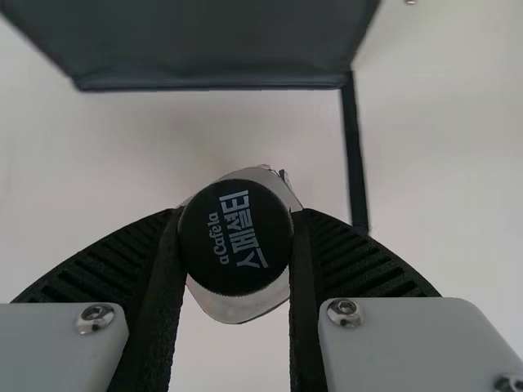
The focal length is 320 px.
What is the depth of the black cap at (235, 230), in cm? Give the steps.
Real size: about 3.6 cm
Endpoints: (230, 180), (242, 294)
Apparent size = sqrt((242 - 230)^2 + (294 - 180)^2) = 115 px
Distance = focal length * real size / apparent size = 320 * 3.6 / 115 = 10.0 cm
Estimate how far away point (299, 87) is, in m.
0.346
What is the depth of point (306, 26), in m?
0.267
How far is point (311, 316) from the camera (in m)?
0.070
